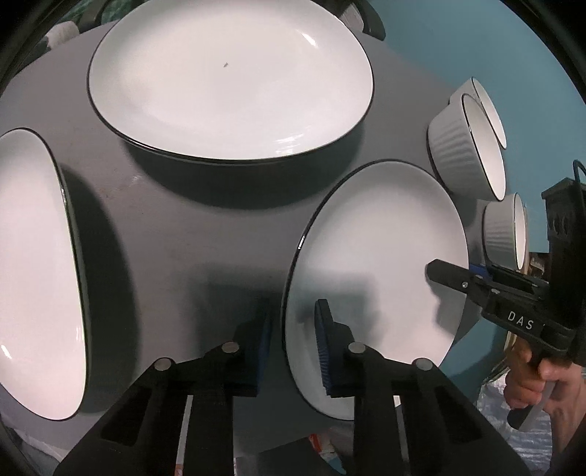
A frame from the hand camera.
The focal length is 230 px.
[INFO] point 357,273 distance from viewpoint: 13.9 centimeters
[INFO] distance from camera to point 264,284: 12.1 centimeters
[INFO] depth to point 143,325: 9.6 centimeters
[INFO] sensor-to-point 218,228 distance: 11.1 centimeters
